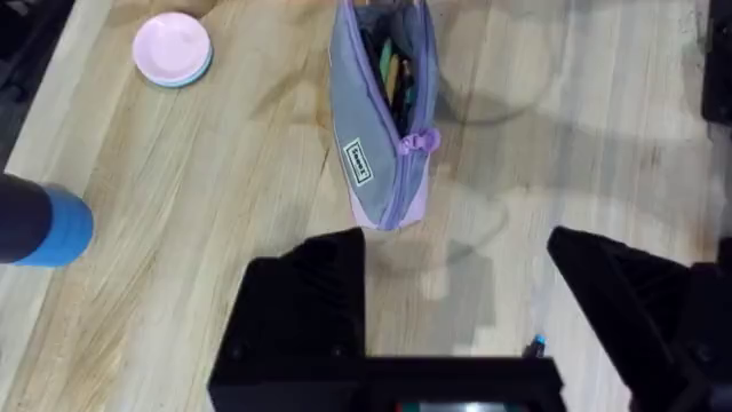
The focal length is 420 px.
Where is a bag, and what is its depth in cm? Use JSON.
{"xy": [384, 155], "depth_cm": 34.3}
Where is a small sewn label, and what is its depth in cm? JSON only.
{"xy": [355, 150], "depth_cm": 36.4}
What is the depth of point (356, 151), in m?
0.363
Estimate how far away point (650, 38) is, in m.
0.465
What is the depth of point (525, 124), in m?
0.444
